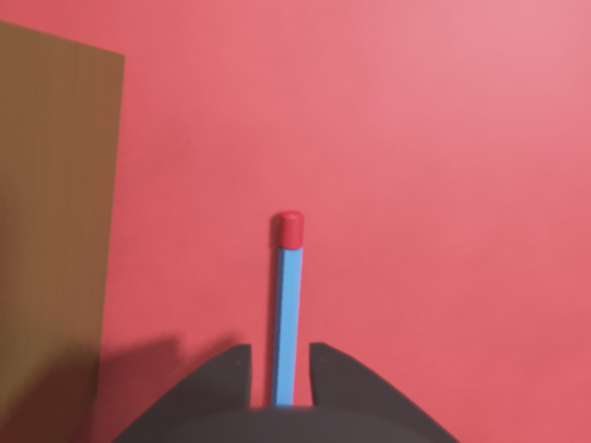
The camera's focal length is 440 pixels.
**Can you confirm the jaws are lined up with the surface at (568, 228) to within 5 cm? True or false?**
False

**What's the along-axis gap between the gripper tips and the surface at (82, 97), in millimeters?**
Around 7 mm

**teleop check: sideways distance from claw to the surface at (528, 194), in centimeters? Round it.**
Right: 8 cm

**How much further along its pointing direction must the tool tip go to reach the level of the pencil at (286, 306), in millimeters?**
Around 27 mm

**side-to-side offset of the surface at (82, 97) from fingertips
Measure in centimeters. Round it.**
Left: 4 cm

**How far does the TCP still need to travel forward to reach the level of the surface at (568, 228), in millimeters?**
Around 35 mm

